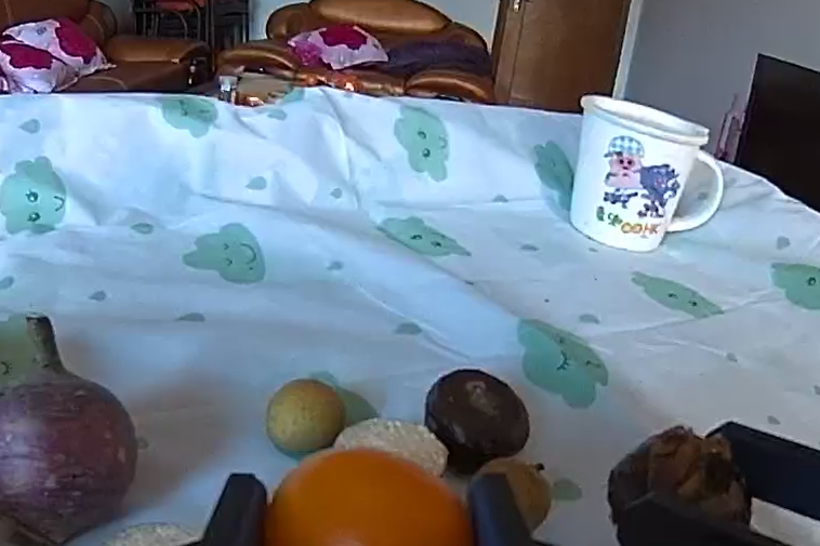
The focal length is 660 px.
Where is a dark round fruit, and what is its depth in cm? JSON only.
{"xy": [478, 420], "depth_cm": 22.4}
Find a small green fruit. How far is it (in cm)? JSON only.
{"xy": [305, 416], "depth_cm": 22.0}
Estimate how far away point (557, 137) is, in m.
0.541
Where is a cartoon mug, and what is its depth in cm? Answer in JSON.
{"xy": [640, 187], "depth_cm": 42.8}
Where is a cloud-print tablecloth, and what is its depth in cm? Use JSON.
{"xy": [278, 236], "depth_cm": 37.7}
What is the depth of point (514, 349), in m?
0.297
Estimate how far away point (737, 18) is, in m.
2.504
